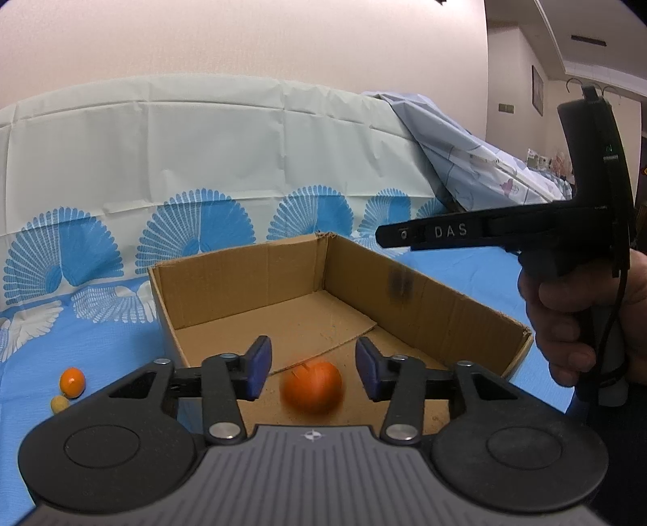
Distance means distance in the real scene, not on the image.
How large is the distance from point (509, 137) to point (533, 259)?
10.407 feet

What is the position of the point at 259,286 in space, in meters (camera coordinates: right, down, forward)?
(-0.084, 0.024, 0.449)

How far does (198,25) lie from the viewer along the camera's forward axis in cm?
56.1

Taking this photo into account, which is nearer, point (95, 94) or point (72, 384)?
point (72, 384)

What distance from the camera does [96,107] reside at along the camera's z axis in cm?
40.6

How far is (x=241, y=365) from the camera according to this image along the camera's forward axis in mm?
102

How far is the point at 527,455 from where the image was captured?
4.3 cm

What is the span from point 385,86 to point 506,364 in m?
1.125

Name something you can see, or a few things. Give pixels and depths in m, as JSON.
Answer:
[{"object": "small orange fruit", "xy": [72, 381], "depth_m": 0.265}, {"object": "open cardboard box", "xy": [242, 283], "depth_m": 0.428}]

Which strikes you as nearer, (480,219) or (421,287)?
(480,219)

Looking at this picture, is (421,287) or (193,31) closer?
(421,287)

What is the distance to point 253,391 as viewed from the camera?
0.330 feet

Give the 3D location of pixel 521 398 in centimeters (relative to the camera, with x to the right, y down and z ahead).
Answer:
(5.7, 3.5, 6.3)

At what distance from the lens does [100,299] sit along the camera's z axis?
46.7cm

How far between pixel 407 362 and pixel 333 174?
0.751 metres

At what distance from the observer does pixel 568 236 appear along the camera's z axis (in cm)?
11.0

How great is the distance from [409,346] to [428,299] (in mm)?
79

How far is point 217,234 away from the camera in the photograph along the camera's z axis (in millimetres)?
627
